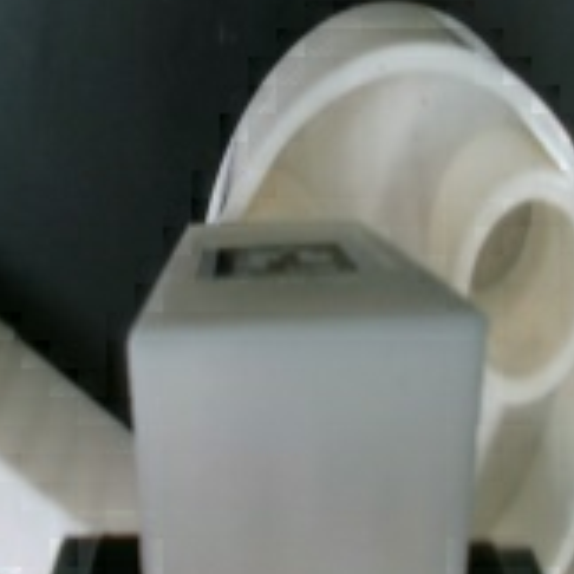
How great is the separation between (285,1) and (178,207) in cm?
4.3

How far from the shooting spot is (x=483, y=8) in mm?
145

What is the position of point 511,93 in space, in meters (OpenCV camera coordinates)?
(0.049, -0.024, 0.126)

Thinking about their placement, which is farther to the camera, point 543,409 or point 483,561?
point 543,409

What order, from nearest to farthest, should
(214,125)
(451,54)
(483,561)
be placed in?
(483,561), (451,54), (214,125)

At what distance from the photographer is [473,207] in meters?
0.146

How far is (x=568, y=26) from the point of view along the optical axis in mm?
146

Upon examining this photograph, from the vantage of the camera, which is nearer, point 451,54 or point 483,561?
point 483,561

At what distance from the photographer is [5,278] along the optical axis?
157 mm

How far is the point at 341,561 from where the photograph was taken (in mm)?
66

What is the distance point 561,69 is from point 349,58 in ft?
0.208

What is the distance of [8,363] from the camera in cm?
15.3

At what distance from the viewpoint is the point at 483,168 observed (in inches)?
5.62

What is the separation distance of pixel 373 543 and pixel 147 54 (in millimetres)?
104

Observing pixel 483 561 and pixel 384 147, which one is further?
pixel 384 147

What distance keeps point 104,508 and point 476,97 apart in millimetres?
111

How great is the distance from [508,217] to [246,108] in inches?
2.80

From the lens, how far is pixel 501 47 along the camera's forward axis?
0.147 meters

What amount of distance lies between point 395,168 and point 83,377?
9.6 centimetres

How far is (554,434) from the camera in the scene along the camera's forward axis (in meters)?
0.162

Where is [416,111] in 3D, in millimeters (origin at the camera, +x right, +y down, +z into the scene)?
(32, -24, 139)

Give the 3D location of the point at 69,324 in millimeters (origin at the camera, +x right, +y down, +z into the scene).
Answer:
(-64, 6, 161)

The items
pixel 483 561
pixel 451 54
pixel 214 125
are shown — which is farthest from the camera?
pixel 214 125
